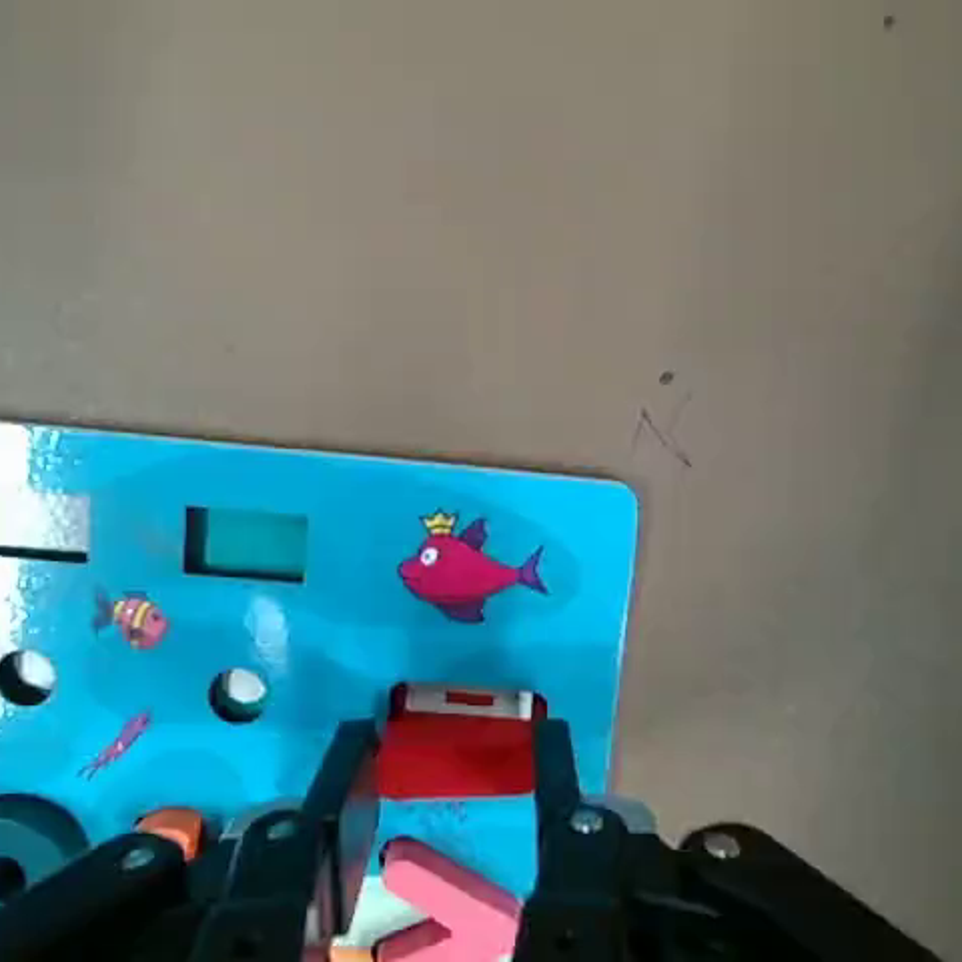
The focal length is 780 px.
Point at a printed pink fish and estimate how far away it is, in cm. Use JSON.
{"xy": [141, 620], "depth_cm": 17.4}
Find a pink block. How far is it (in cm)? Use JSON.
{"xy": [479, 912], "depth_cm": 17.6}
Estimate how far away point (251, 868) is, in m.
0.099
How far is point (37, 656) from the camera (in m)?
0.178
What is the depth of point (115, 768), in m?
0.178
